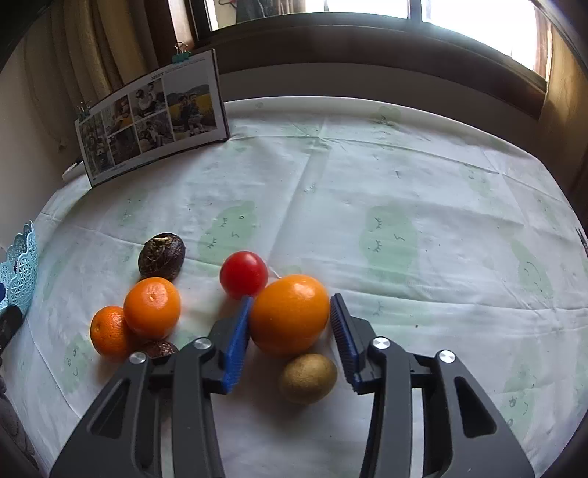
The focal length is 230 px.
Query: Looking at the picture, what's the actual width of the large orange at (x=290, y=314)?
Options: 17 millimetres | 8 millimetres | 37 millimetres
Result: 37 millimetres
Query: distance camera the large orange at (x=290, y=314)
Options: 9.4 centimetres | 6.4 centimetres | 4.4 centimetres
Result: 9.4 centimetres
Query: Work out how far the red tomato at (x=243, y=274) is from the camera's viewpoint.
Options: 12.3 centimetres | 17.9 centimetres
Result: 12.3 centimetres
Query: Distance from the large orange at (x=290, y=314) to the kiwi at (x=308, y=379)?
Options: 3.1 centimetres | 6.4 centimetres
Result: 3.1 centimetres
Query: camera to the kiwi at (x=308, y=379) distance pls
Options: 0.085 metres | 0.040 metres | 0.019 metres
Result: 0.085 metres
